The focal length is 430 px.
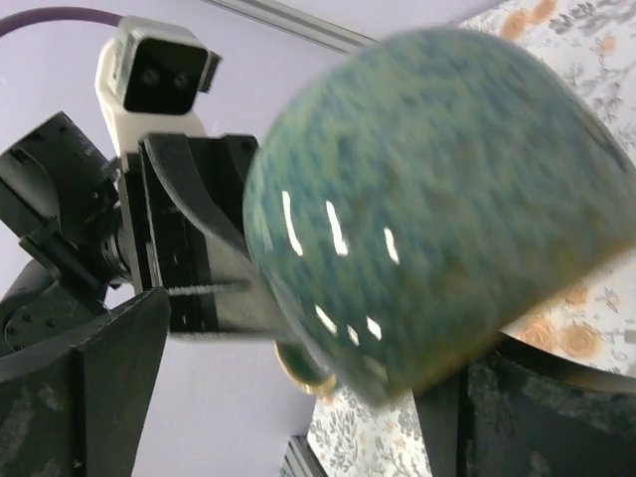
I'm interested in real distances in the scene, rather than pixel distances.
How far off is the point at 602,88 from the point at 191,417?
2.494 feet

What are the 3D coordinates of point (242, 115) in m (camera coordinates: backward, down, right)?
(-0.701, -0.202, -0.124)

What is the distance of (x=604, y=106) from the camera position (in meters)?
0.40

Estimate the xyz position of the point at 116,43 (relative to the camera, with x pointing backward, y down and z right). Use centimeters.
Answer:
(-21.5, -10.2, -10.5)

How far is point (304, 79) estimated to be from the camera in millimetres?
728

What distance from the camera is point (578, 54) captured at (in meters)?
0.43

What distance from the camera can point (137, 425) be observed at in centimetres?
11.5

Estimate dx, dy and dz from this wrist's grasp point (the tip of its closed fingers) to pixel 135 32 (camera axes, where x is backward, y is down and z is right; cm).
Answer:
(-5.4, -12.1, -7.6)

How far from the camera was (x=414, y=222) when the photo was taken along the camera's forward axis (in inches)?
3.38

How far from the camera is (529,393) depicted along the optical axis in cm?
7.3

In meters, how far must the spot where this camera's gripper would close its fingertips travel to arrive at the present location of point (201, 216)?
0.06

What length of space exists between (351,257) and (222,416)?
30.92 inches

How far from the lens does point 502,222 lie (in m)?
0.08

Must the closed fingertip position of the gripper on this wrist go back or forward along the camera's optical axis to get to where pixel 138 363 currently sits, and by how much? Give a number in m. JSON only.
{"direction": "back", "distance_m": 0.032}

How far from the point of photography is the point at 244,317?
18.5 cm

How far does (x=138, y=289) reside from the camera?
21.1 centimetres

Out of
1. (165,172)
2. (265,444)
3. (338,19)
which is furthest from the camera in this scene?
(265,444)

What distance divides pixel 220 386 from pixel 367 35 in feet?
2.19

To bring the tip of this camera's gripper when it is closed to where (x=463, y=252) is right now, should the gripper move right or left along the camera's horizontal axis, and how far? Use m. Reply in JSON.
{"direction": "right", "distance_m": 0.041}

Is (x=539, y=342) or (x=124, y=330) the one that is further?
(x=539, y=342)

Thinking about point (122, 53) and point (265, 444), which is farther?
point (265, 444)

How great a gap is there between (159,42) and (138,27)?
0.51 inches

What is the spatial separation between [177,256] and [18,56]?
578 mm

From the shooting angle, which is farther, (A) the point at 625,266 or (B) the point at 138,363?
(A) the point at 625,266

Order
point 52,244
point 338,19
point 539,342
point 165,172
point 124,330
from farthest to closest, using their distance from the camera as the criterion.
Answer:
point 338,19
point 539,342
point 52,244
point 165,172
point 124,330

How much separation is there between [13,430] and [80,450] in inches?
0.98

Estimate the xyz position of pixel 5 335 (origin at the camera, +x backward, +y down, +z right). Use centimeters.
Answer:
(-25.2, 6.1, -19.6)
